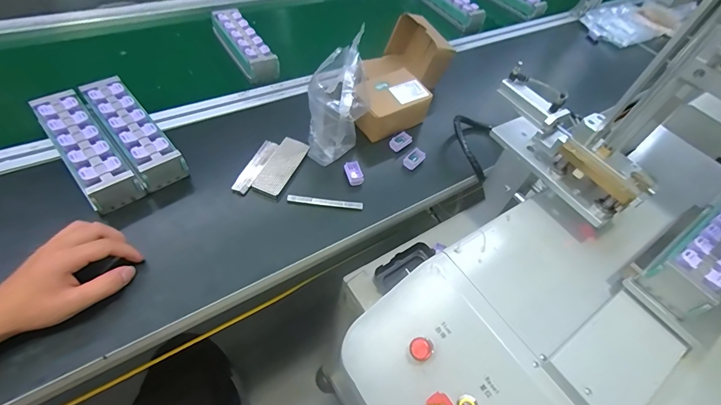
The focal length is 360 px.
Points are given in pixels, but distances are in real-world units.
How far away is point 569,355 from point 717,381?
175 mm

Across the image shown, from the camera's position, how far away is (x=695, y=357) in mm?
394

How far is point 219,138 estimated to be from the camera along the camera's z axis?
1.812 ft

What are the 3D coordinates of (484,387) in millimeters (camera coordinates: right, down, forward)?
(128, 192, 371)

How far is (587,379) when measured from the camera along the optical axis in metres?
0.347

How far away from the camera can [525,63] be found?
0.992 meters

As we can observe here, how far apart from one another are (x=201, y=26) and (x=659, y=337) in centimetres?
95.2

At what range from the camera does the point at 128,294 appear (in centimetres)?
40.0

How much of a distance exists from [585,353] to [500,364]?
0.278ft

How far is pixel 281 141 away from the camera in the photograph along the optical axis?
0.561 m

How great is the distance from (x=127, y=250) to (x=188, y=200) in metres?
0.104

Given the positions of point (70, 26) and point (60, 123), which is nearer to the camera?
point (60, 123)

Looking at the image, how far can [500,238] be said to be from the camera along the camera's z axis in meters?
0.471

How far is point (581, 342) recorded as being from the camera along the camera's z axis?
1.213 feet

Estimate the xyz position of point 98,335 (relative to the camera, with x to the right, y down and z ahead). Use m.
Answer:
(-0.270, 0.137, 0.370)

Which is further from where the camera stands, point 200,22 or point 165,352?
point 200,22

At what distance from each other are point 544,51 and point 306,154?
0.812 metres

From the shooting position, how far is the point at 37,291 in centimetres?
33.7

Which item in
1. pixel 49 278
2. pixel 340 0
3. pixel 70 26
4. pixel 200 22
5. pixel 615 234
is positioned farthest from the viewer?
pixel 340 0

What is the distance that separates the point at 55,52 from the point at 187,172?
1.512 feet

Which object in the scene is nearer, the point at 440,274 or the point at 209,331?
the point at 440,274

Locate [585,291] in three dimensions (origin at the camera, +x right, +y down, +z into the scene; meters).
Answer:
(0.272, 0.108, 0.434)

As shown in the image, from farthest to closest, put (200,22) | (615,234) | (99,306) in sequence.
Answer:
(200,22)
(615,234)
(99,306)
